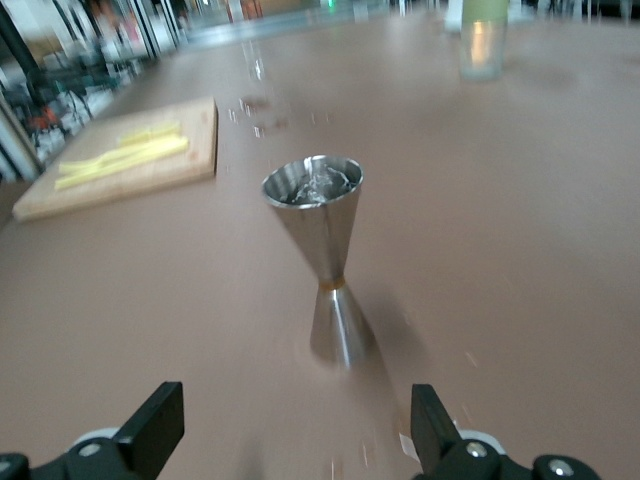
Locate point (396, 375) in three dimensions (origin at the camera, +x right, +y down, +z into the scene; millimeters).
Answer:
(41, 73, 217)

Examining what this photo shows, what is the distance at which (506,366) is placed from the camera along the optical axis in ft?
0.691

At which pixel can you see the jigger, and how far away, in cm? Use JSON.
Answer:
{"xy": [322, 249], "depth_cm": 18.7}

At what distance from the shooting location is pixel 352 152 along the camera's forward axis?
1.587 ft

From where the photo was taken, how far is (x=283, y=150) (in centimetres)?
52.1

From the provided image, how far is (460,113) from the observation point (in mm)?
538

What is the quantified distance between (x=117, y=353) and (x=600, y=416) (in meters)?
0.284

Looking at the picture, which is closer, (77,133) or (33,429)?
(33,429)

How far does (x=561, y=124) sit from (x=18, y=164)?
0.727 metres

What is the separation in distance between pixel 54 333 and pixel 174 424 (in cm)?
21.0

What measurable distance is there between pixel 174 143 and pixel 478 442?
548 millimetres

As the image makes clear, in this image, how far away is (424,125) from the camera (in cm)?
52.0

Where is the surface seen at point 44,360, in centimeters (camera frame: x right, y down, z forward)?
(-19.5, 8.1, 26.9)

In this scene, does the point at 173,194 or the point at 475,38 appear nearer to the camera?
the point at 173,194

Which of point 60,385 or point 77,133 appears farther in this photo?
point 77,133

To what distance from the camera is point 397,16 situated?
1466 mm

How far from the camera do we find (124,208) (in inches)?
17.79

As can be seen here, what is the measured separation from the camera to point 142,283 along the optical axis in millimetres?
325
